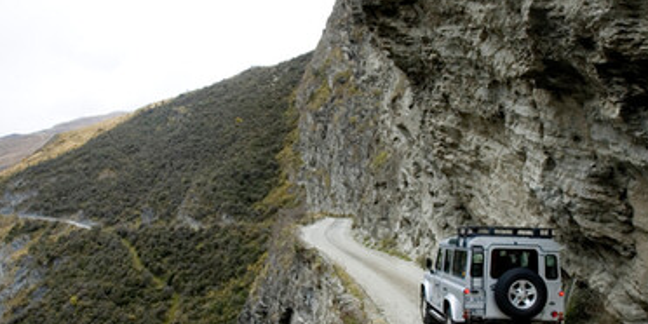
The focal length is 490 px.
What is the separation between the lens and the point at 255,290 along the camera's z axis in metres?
27.9

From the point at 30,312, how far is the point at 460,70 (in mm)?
48036

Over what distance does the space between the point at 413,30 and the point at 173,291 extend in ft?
109

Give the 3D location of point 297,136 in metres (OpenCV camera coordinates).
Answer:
(-3.52, -3.17, 64.24)

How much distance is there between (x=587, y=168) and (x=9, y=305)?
58.9 metres

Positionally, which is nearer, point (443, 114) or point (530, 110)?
point (530, 110)

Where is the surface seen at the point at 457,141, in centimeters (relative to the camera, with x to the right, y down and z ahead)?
(472, -68, 1742)

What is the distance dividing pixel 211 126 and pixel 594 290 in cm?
7294

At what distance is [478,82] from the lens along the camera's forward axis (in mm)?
15047

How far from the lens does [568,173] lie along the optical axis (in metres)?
11.0

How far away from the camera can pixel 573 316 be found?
1060 cm

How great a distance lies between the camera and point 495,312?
8.81m

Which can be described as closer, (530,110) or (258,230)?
(530,110)

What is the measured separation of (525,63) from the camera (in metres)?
11.4

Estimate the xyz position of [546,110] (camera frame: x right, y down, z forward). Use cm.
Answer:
(520, -118, 1154)

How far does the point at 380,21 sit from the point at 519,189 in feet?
26.0

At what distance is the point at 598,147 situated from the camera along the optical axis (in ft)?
32.3

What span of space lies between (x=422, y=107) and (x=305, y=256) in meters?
7.76

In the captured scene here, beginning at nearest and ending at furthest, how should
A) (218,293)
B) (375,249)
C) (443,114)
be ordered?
(443,114) → (375,249) → (218,293)

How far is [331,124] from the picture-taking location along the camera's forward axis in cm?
5109

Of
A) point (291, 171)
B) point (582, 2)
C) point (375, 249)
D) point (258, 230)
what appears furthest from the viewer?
point (291, 171)

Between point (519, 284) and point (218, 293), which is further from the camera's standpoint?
point (218, 293)

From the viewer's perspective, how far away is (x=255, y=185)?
191ft
